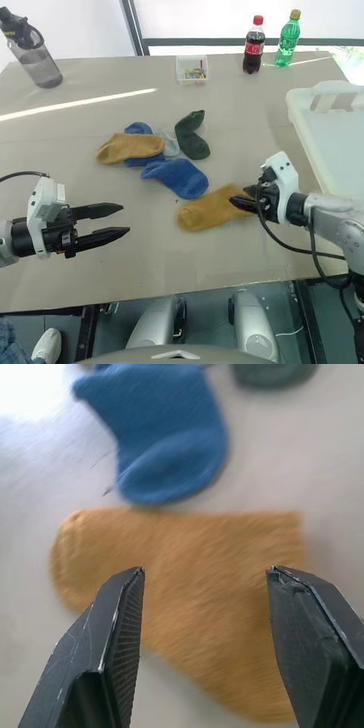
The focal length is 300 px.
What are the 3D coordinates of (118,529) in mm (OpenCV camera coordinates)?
(-36, -9, 169)

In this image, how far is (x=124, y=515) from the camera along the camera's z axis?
175 mm

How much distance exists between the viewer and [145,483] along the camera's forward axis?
0.608 ft

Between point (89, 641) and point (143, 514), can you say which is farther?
point (143, 514)

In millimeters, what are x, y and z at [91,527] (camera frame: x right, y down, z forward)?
(-52, -10, 170)

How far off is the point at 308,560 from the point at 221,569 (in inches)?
1.57

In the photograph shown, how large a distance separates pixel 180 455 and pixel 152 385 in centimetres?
5.6

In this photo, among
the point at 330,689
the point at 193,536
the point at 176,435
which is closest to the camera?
the point at 330,689

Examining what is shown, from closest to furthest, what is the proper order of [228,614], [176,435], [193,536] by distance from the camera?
[228,614], [193,536], [176,435]

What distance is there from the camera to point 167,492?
0.177 meters

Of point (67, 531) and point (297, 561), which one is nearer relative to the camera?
point (297, 561)

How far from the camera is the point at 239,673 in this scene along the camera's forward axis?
0.118 m

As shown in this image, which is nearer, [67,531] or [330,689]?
[330,689]

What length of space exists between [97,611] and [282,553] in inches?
3.54

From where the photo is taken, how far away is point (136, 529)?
0.168 meters

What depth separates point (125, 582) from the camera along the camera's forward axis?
3.19 inches

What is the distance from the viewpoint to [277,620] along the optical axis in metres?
0.087

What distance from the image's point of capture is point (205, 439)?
0.175m

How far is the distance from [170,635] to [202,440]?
0.112 metres

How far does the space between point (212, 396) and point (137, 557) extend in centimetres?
11.4

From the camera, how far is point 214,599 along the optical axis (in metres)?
0.132

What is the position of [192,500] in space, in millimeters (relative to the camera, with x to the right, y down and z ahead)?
(6, -27, 177)

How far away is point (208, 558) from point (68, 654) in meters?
0.090
